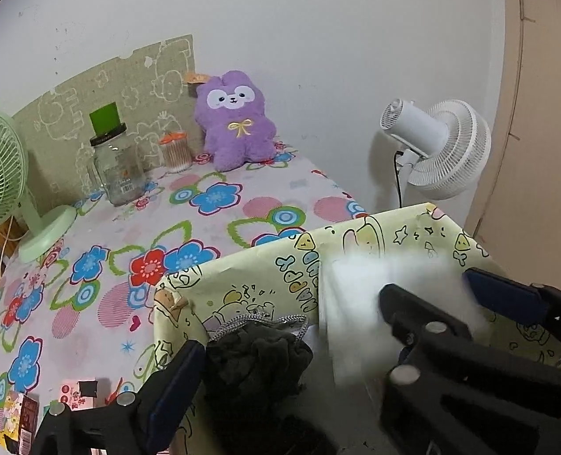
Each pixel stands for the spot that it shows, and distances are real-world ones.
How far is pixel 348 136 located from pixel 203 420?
2.361 ft

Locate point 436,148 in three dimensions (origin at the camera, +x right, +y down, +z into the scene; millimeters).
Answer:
(365, -205, 554)

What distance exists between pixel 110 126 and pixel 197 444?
0.468 metres

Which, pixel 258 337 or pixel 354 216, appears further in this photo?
pixel 354 216

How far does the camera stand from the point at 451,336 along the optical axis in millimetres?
63

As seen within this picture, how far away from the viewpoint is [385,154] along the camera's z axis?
2.510 feet

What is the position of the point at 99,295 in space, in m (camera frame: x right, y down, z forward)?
(-0.220, 0.071, 0.267)

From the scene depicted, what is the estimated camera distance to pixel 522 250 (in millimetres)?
753

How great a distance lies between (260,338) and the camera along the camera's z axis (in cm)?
14.0

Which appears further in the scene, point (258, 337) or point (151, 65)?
point (151, 65)

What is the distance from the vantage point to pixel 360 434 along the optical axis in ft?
0.431

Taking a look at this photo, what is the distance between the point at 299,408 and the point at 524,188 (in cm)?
108.3

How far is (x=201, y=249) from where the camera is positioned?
309 mm

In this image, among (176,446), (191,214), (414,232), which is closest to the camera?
(176,446)

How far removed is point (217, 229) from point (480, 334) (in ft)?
0.985

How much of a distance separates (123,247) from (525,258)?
1.248 m

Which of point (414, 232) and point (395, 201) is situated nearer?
point (414, 232)

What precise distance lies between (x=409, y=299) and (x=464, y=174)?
55.6cm

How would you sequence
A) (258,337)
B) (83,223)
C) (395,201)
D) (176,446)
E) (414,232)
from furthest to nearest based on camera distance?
(395,201) → (83,223) → (414,232) → (258,337) → (176,446)

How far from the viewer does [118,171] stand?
1.331 ft

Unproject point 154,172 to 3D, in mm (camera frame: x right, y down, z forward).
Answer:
(-273, -127, 536)

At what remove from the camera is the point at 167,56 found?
1.449 feet

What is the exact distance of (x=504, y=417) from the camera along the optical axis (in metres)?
0.028
